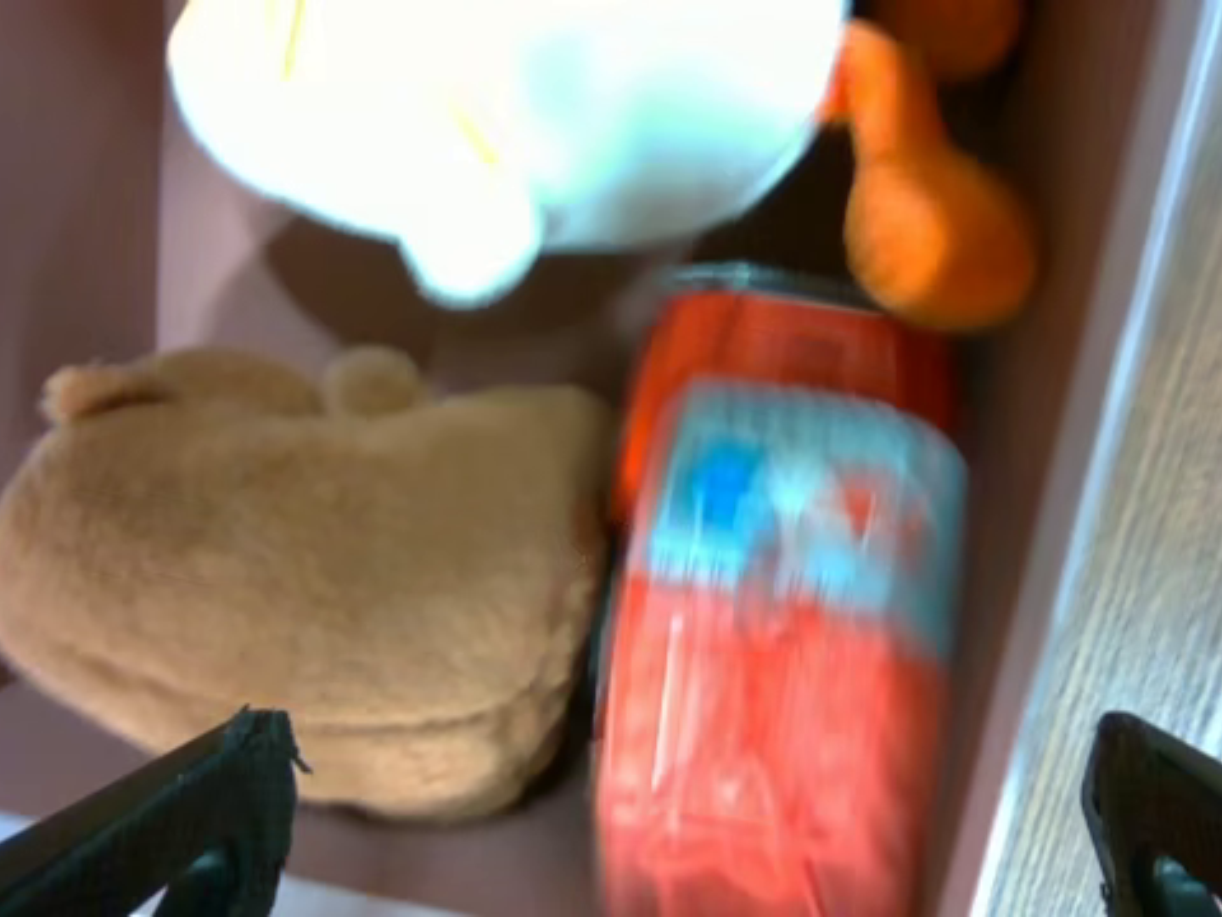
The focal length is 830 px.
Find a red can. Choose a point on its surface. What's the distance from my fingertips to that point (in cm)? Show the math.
Where the fingertips would meet: at (685, 753), depth: about 9.5 cm
Red can: at (785, 599), depth: about 12.0 cm
Forward = object depth - fingertip depth = 12.0 - 9.5 = 2.5 cm
Right of the fingertips: about 1.4 cm
Down from the fingertips: about -1.4 cm
Straight-line distance = sqrt(forward^2 + right^2 + down^2) = sqrt(2.5^2 + 1.4^2 + (-1.4)^2) = 3.2 cm
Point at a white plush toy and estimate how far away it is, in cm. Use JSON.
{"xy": [502, 103], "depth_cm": 12.5}
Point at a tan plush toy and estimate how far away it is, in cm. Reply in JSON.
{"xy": [296, 574], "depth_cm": 12.7}
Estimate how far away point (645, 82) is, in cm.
12.1
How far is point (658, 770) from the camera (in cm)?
12.5
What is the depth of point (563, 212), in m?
0.135
